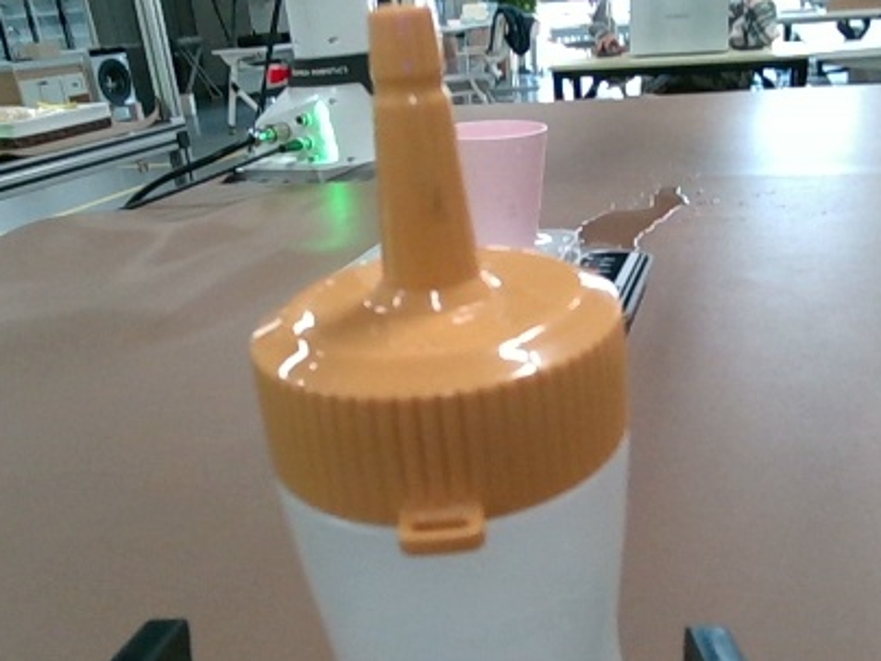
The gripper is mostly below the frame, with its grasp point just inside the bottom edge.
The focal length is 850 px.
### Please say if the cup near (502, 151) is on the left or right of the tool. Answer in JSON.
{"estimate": "right"}

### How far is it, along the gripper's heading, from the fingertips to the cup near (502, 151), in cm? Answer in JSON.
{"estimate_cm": 37.6}

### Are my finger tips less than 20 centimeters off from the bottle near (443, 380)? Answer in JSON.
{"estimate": true}

